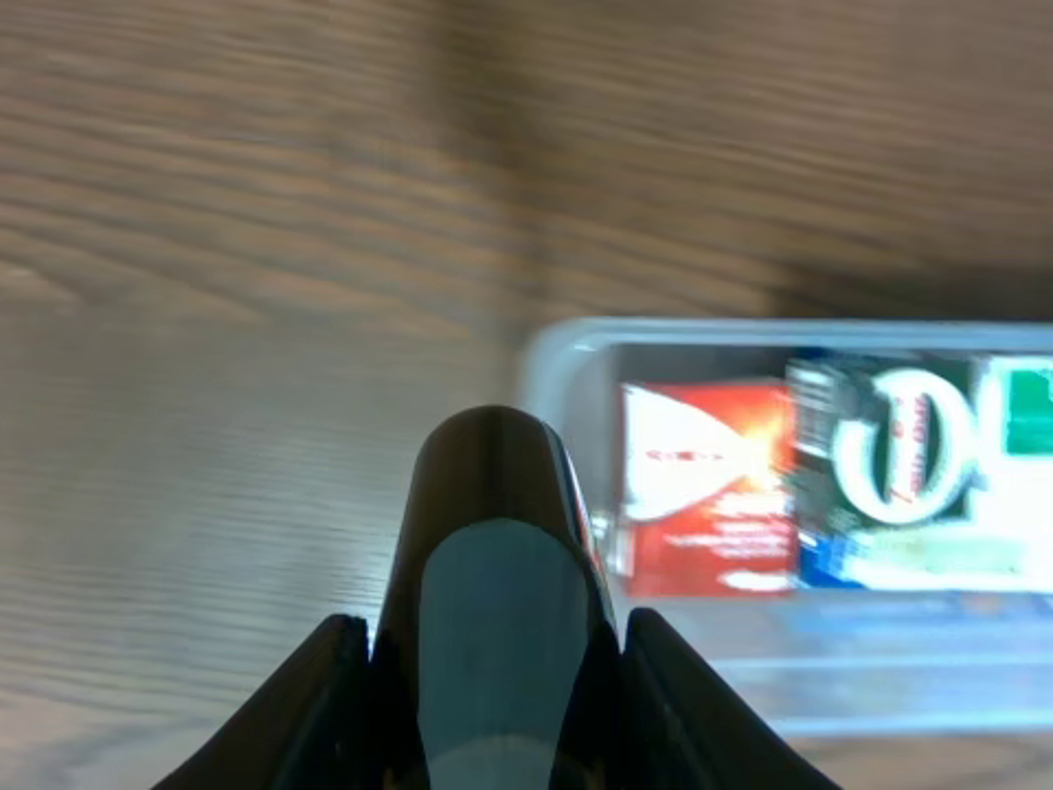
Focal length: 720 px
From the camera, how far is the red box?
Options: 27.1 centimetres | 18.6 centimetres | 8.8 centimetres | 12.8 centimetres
27.1 centimetres
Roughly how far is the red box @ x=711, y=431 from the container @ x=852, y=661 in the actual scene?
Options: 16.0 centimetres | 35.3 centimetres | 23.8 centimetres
16.0 centimetres
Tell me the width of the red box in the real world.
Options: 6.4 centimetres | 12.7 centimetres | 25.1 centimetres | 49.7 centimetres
6.4 centimetres
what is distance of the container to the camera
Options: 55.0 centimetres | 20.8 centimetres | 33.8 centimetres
33.8 centimetres
